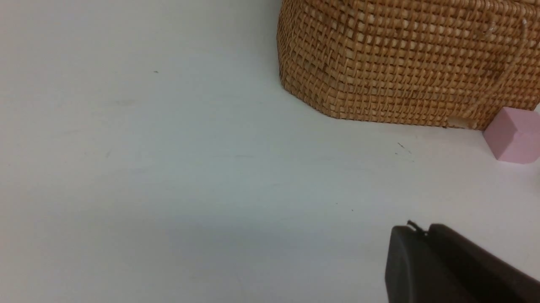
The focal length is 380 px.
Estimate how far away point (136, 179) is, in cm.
25.2
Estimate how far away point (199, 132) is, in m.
0.294
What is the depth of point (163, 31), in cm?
38.7
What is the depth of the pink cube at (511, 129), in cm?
33.2
